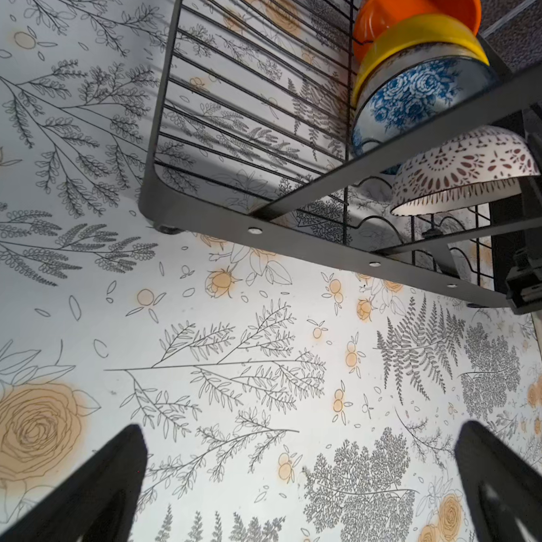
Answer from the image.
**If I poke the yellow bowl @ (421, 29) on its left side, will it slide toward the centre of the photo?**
no

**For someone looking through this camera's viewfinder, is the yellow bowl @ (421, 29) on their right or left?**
right

